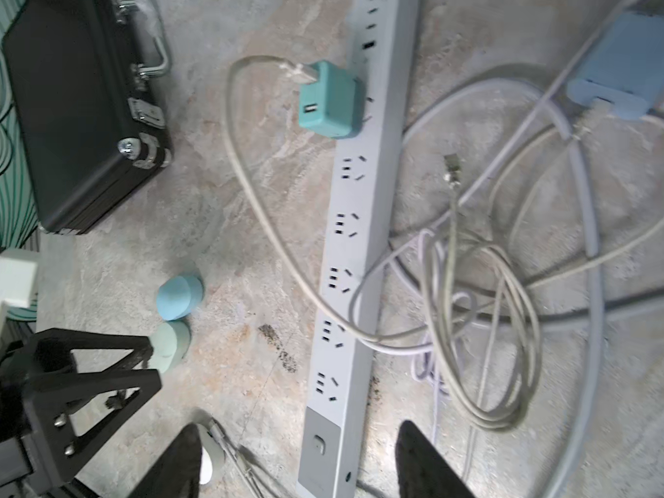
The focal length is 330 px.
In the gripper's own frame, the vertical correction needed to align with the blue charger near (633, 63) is 0.09m up.
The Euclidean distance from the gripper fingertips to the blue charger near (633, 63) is 0.28m.
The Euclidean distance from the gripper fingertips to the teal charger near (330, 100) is 0.20m.
